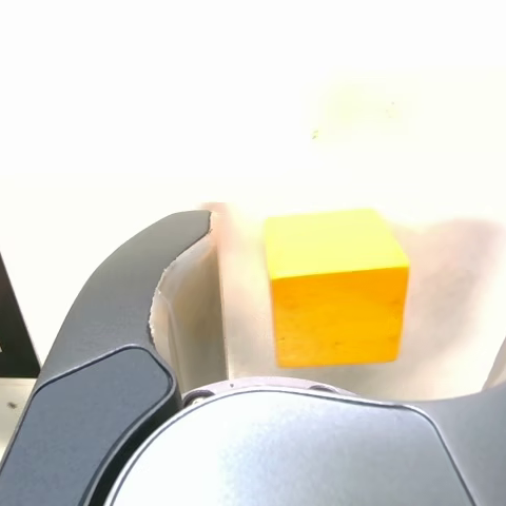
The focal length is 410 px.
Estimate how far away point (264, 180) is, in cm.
14.9
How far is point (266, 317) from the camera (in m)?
0.18
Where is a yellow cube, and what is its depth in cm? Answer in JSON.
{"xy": [337, 266], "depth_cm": 12.3}
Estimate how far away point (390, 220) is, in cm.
15.4
